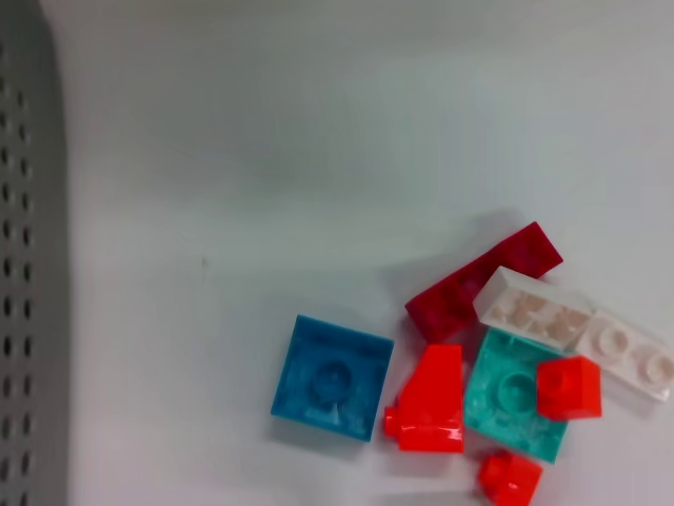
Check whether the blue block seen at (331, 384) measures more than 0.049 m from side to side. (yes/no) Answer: No.
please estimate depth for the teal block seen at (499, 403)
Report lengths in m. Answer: About 0.194 m from the camera.
